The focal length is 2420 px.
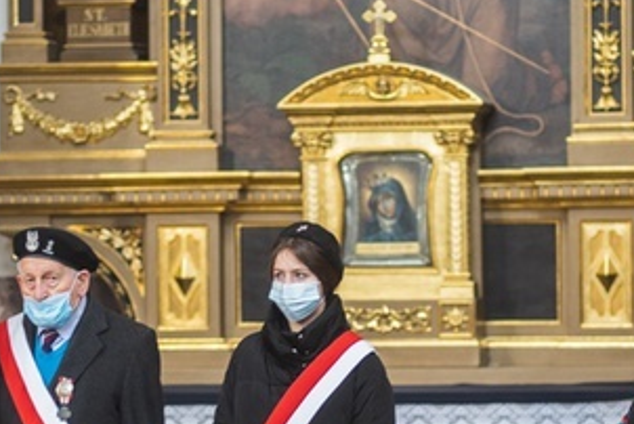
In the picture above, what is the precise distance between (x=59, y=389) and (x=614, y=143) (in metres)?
4.05

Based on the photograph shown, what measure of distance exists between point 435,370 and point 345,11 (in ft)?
5.16

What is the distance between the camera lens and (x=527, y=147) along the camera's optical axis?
993 cm

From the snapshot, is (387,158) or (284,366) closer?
(284,366)

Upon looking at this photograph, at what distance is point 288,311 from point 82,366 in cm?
58

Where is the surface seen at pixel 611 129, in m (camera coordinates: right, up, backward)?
(1.19, 0.33, -9.79)

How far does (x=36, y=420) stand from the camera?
6194 mm

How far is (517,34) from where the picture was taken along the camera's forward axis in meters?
9.94

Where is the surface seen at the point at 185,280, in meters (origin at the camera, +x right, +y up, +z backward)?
(-0.55, -0.28, -10.07)

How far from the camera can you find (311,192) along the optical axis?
9.83m

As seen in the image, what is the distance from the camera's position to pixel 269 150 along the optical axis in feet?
33.2

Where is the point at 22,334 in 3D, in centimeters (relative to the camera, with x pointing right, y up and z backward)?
(-78, -32, -635)

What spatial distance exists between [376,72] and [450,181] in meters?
0.53

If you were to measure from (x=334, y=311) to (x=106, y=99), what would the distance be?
3.90 metres

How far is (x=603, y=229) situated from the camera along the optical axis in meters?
9.81

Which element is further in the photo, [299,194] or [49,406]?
[299,194]

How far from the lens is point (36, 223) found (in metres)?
10.1

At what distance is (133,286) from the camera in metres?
10.1

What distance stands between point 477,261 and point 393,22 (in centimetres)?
105

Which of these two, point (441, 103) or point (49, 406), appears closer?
point (49, 406)

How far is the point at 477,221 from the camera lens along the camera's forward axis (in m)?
9.87
